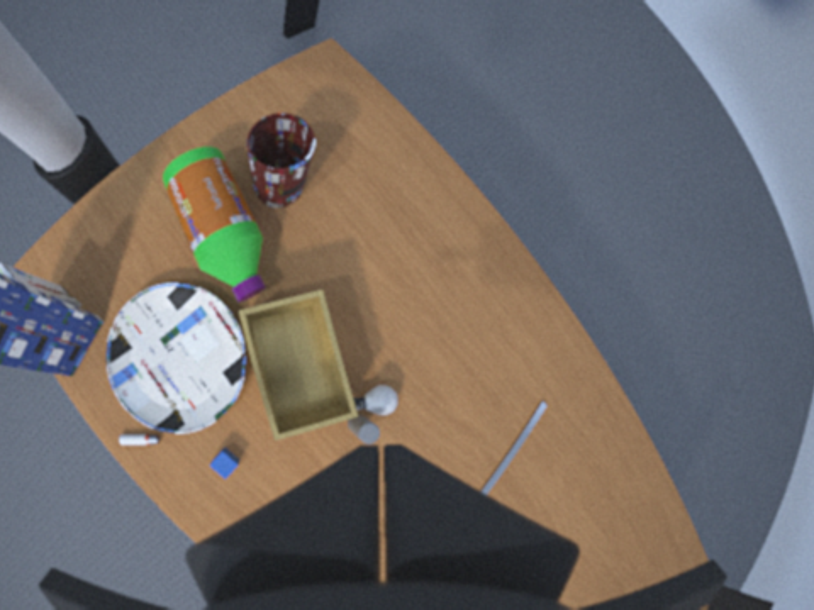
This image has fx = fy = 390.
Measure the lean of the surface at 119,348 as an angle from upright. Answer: 56 degrees.
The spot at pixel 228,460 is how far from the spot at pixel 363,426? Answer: 14.1 cm.
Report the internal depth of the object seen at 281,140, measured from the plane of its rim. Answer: 9.0 cm.
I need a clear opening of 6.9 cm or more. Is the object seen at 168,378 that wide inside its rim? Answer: Yes.
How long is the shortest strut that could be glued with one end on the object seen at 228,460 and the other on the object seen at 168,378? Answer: 2.8 cm.
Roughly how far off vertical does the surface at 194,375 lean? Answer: 90 degrees.
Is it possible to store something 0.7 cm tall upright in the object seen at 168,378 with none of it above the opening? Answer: Yes.
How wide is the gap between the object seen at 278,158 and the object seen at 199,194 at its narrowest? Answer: 1.6 cm.
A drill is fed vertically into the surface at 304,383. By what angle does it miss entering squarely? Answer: 0 degrees.
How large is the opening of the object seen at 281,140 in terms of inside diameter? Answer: 5.8 cm.
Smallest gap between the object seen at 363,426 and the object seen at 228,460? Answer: 12.0 cm.
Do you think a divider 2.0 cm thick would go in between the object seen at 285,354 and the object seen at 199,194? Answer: No.
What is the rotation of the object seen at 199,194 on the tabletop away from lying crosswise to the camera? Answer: 60 degrees.
